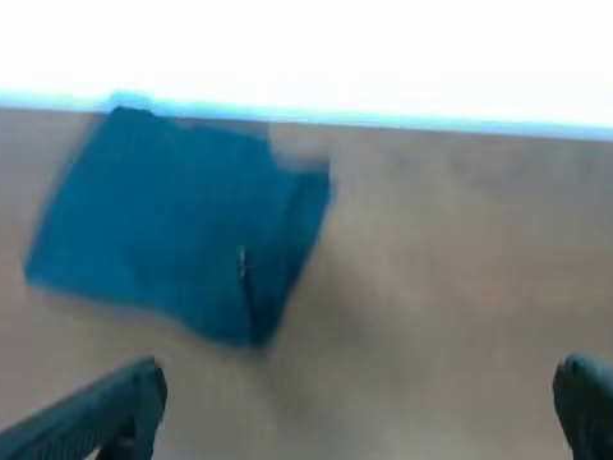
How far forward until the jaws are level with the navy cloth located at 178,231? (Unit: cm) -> approximately 33.3 cm
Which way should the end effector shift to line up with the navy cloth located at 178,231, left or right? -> left
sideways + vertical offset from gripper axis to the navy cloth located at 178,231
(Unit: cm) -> left: 20.0 cm, then down: 12.7 cm
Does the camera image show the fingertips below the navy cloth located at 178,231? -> yes
